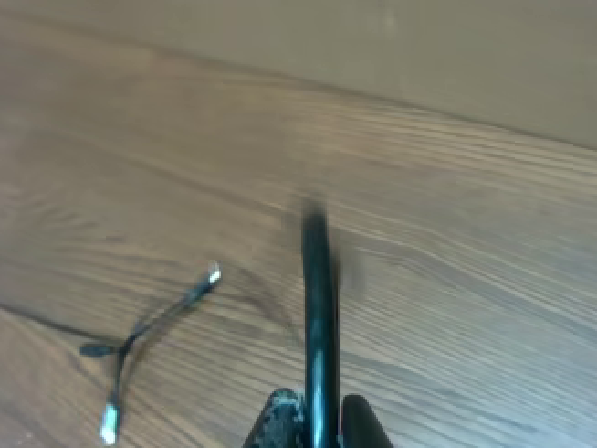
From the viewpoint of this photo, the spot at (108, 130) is 30.0 inches away.
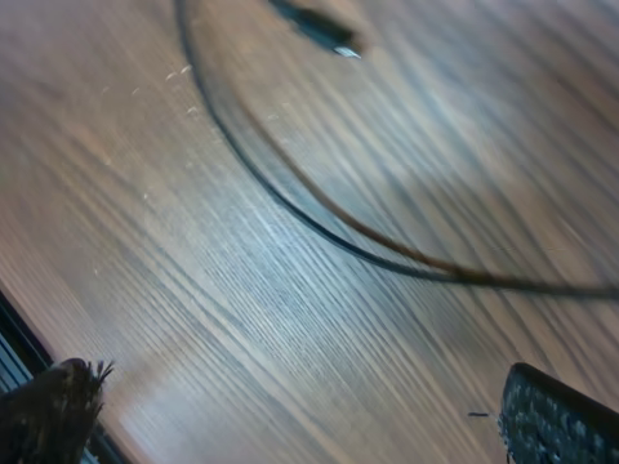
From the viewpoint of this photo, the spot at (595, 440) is 2.6 inches away.
